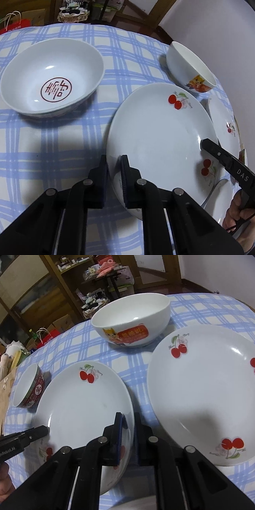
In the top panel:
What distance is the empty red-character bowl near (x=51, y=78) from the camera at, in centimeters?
The depth of the empty red-character bowl near (x=51, y=78) is 12.6 centimeters.

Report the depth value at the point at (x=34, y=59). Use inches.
The distance from the camera to the point at (x=34, y=59) is 3.8 inches.

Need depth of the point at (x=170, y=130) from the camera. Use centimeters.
From the lens, the point at (x=170, y=130) is about 17.0 centimeters away.

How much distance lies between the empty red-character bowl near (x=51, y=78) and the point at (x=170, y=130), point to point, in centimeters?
The distance from the empty red-character bowl near (x=51, y=78) to the point at (x=170, y=130) is 18.0 centimeters.

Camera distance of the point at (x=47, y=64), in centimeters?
From the lens, the point at (x=47, y=64) is about 11.5 centimeters away.

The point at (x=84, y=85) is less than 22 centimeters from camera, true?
yes

